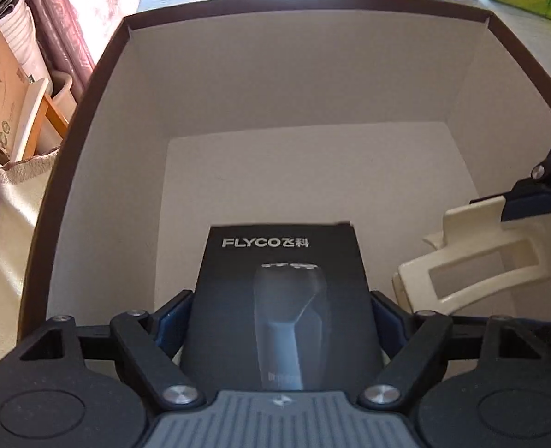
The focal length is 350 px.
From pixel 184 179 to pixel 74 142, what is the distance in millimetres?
120

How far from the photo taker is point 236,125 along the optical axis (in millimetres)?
255

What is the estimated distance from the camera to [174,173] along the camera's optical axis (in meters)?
0.246

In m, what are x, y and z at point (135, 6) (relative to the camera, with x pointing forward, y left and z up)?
(1.102, 0.574, 0.875)

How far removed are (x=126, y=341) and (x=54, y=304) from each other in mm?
46

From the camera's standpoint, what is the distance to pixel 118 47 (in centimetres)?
15.9

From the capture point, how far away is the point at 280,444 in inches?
1.85

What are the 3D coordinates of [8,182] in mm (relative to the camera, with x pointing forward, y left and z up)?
(608, 615, 89)

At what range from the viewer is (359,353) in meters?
0.129

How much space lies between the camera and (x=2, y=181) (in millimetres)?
605

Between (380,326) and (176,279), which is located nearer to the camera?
(380,326)

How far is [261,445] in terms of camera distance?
4.7 cm

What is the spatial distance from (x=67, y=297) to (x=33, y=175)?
692 mm

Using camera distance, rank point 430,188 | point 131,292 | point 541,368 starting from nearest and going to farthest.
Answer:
point 541,368, point 131,292, point 430,188

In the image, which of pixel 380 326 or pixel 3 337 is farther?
pixel 3 337

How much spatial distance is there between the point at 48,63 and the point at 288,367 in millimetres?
1564

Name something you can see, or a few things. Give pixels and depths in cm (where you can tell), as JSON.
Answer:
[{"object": "black FLYCO shaver box", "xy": [282, 282], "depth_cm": 15.3}, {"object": "clip", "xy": [473, 265]}]

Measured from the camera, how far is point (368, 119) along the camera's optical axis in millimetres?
259
